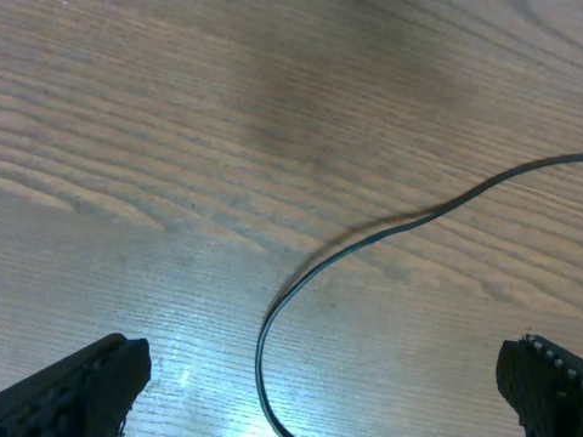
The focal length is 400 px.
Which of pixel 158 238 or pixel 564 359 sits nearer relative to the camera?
pixel 564 359

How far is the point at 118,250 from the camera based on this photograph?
0.922 ft

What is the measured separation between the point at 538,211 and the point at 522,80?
0.105 meters

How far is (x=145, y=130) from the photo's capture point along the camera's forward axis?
0.281 metres

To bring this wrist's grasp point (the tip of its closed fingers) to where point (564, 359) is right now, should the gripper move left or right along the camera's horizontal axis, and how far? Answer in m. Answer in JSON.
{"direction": "right", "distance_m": 0.046}

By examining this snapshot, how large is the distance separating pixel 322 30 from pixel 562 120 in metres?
0.205

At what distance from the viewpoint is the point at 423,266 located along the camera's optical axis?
11.51 inches

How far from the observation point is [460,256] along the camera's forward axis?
29.4cm

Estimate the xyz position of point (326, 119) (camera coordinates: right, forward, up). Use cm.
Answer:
(2.6, 28.8, 7.2)

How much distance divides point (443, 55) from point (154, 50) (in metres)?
0.211

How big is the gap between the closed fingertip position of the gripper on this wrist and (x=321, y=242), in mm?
195

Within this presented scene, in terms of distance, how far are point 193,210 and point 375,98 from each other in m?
0.156

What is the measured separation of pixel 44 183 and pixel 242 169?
0.132 meters

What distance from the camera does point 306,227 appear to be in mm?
288

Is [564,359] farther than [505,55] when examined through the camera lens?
No

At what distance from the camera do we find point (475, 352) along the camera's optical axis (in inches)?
11.62

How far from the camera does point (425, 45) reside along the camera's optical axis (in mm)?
292

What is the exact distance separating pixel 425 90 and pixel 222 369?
10.02 inches

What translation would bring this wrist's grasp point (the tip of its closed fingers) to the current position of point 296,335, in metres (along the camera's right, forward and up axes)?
(-0.003, 0.193, -0.051)

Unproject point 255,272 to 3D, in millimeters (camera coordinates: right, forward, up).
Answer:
(-25, 286, -39)

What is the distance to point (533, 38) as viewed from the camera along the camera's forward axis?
297mm

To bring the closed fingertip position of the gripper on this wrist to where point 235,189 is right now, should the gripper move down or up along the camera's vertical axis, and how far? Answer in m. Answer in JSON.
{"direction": "up", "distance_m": 0.054}

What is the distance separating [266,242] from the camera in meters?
0.286

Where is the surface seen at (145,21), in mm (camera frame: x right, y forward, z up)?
(-101, 281, 137)
